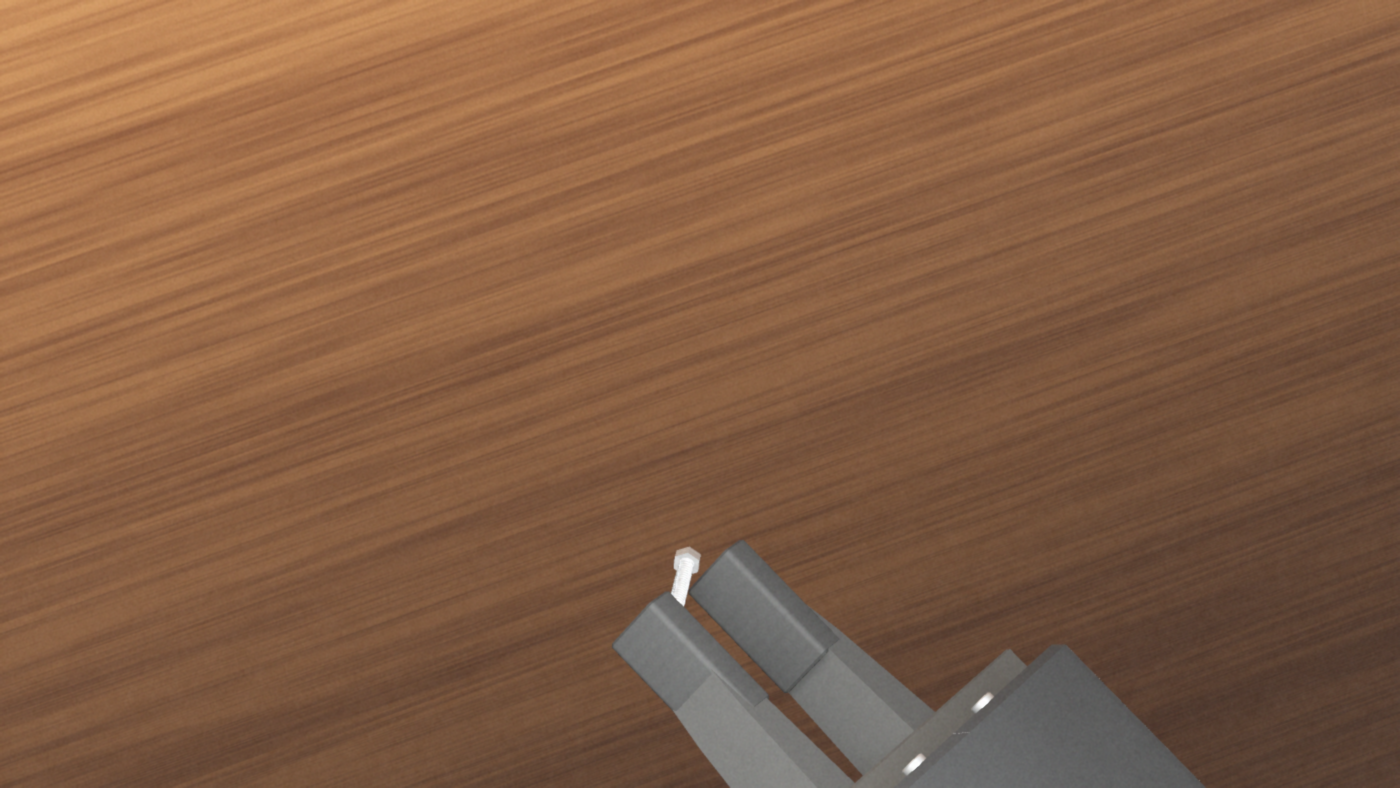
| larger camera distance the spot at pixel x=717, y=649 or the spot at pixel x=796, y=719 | the spot at pixel x=796, y=719 |
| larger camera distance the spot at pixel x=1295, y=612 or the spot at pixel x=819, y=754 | the spot at pixel x=1295, y=612 |
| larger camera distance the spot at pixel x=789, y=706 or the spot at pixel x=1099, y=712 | the spot at pixel x=789, y=706 |
